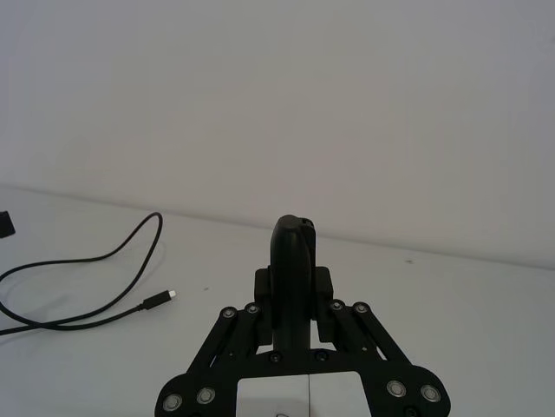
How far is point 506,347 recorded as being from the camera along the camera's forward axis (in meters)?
0.40

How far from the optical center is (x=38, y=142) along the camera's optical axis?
2.033ft

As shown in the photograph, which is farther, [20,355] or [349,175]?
[349,175]

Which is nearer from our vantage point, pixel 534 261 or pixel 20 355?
pixel 20 355

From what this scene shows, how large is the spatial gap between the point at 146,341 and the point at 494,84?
54.2cm

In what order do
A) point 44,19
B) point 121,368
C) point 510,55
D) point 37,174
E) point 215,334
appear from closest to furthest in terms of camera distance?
point 215,334, point 121,368, point 510,55, point 44,19, point 37,174

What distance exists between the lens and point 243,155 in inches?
22.14

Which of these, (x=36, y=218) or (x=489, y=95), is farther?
(x=36, y=218)

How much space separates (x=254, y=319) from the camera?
145mm

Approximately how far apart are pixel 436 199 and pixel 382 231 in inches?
3.95

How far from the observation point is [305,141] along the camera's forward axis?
1.750ft

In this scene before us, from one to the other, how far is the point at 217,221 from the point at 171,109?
8.22 inches

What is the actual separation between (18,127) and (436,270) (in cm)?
75.6

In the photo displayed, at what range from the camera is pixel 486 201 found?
1.720ft

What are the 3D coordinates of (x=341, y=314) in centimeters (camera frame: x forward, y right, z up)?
(14.5, 2.6, -4.5)

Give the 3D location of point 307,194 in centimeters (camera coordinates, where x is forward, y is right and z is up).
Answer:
(57.7, 4.8, 2.4)

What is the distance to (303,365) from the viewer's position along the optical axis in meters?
0.11

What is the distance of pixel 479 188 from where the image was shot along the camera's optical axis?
0.52m

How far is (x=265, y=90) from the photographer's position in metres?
0.51

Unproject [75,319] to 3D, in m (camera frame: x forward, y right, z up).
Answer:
(0.402, -0.243, -0.132)

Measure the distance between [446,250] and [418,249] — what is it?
0.148 ft

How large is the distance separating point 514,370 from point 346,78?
410 mm

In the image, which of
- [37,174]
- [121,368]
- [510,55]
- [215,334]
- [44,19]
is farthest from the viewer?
[37,174]
